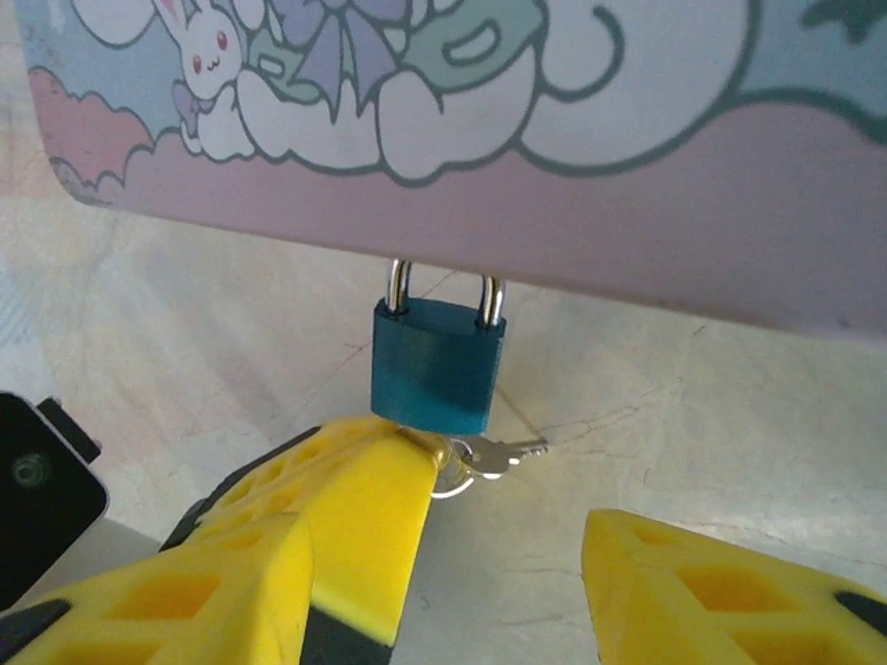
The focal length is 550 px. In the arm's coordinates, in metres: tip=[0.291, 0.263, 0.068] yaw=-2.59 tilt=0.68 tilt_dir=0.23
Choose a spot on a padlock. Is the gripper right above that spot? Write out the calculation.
Padlock: at (438, 363)
Where the gripper would land: (586, 424)
Offset right in the image ≈ -0.010 m
Offset up in the image ≈ 0.027 m
Image right, in the arm's axes = (cos(yaw), sin(yaw)) = (cos(-2.59), sin(-2.59)) = (-0.852, -0.524)
Image up, in the arm's axes = (-sin(yaw), cos(yaw)) = (0.524, -0.852)
Move = offset right × image right + offset up × image up = -0.010 × (-0.852, -0.524) + 0.027 × (0.524, -0.852) = (0.023, -0.018) m
Target = tip + move = (0.291, 0.263) + (0.023, -0.018) = (0.314, 0.245) m
Distance to move = √(0.023² + (-0.018)²) = 0.029 m
Lined up (within 0.02 m)? 0.029 ≥ 0.02, so no
